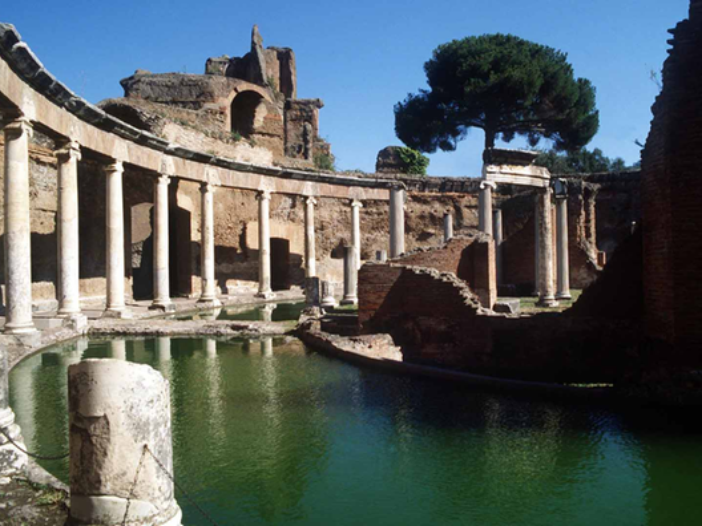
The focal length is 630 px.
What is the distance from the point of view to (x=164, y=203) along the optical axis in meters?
19.4

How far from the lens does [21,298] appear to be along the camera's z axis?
1133 centimetres

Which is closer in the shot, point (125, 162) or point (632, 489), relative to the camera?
point (632, 489)

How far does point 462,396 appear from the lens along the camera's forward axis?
7.70m

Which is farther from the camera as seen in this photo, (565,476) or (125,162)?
(125,162)

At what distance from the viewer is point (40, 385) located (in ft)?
28.0

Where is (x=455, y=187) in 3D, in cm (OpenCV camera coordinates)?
(475, -341, 2814)

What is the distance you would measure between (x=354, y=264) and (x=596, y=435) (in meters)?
13.7

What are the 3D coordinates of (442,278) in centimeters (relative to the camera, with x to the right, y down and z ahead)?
(167, 28, 1133)

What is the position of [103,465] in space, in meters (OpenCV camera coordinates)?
(-1.35, 1.11, 3.50)

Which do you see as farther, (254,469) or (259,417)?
(259,417)

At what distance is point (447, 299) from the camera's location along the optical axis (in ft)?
36.5

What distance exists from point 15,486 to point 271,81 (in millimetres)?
34574

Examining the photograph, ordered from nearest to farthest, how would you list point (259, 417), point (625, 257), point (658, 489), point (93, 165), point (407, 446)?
point (658, 489)
point (407, 446)
point (259, 417)
point (625, 257)
point (93, 165)

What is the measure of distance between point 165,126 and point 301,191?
5.42 m

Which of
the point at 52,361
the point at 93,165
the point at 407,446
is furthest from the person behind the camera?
the point at 93,165

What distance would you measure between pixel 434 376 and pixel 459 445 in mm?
2940

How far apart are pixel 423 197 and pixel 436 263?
14761 millimetres

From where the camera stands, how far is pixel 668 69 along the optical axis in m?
7.24

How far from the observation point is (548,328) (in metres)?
9.14

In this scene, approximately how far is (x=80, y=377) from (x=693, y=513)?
4.15 m

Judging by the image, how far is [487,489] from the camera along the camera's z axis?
476cm

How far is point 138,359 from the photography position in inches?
424
